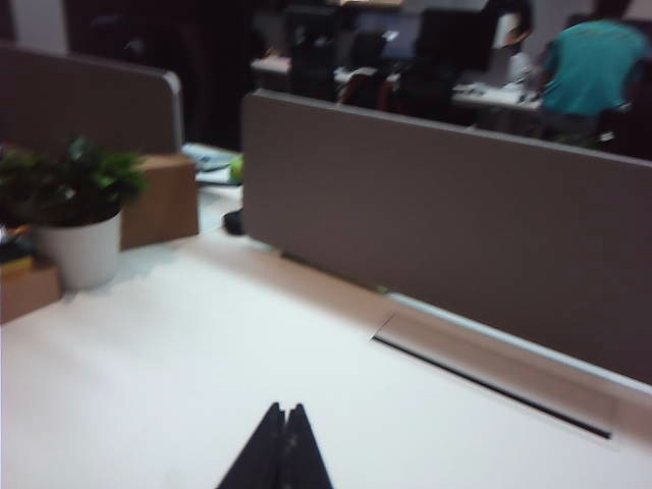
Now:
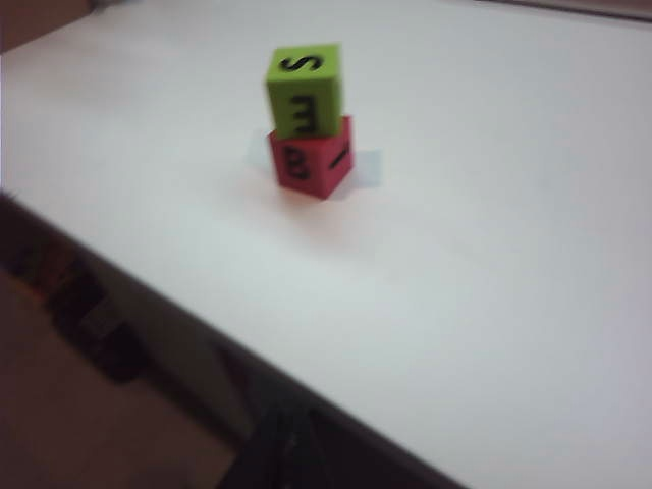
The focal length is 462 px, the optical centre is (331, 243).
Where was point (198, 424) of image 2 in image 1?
out of view
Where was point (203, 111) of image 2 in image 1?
[157, 461]
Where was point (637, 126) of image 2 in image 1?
out of view
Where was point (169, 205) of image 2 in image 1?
out of view
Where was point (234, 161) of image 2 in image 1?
out of view
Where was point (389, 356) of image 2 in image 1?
out of view
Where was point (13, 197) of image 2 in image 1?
out of view
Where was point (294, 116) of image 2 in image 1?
out of view
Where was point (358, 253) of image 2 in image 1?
out of view
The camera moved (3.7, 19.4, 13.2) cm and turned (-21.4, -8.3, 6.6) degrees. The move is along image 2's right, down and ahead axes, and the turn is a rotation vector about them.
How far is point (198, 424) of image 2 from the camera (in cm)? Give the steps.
Match in image 1: out of view, so can't triangulate
Depth by eye ≈ 114.5 cm
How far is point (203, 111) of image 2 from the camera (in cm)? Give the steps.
Match in image 1: (157, 461)
Lens distortion: small
With the camera's turn undone = (157, 461) rotated by (21.4, 8.3, -6.6) degrees = (256, 282)
Parallax in y = 282 - 111 = 171 px
Pixels from centre = 282 - 243 = 39 px
Depth = (focal length * move down - pixels from centre * move ahead) / parallax = (462 * 19.4 - 39 * 13.2) / 171 = (8962.8 - 514.8) / 171 = 8448 / 171 = 49.4 cm
